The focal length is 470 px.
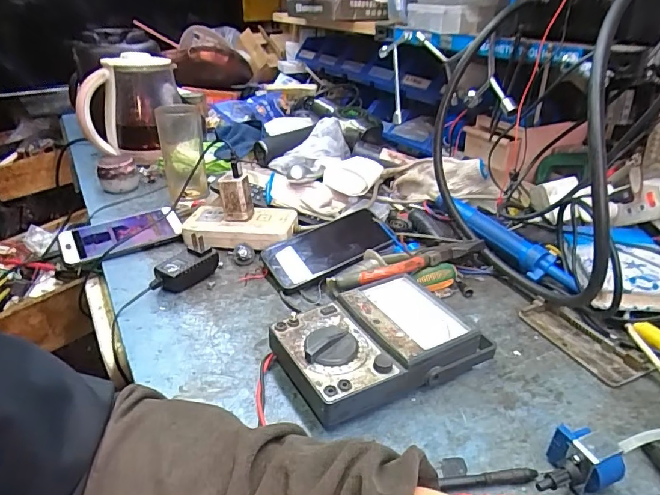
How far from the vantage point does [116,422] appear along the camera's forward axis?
28.0cm

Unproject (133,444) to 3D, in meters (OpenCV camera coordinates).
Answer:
(-0.114, 0.114, 0.269)

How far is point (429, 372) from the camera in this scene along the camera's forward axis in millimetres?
405

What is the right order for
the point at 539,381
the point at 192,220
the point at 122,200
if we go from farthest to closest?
the point at 122,200
the point at 192,220
the point at 539,381

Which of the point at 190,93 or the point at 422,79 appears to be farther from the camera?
the point at 190,93

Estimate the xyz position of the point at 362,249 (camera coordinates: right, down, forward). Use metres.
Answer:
(0.041, 0.003, 0.580)

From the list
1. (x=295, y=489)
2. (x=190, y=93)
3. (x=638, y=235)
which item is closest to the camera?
(x=295, y=489)

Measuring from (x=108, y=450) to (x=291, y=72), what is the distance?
3.905 feet

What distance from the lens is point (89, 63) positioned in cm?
90.5

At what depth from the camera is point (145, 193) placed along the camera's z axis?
800mm

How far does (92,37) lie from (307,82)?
514 millimetres

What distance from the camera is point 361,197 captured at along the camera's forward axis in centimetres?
69.3

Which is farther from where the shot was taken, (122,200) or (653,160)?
(122,200)

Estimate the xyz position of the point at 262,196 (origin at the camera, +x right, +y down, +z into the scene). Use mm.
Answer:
(-98, -75, 677)

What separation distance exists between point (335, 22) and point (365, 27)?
6.4 centimetres

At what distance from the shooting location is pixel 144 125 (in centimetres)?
91.5

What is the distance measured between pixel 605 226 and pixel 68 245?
615 millimetres

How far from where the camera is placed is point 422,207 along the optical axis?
0.682 metres

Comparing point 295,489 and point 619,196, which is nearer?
point 295,489

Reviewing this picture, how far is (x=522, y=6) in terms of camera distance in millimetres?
559

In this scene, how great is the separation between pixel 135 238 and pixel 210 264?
13.4 centimetres

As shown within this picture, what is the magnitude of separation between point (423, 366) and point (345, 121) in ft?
1.843

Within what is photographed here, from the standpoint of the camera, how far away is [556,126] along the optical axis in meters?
0.740
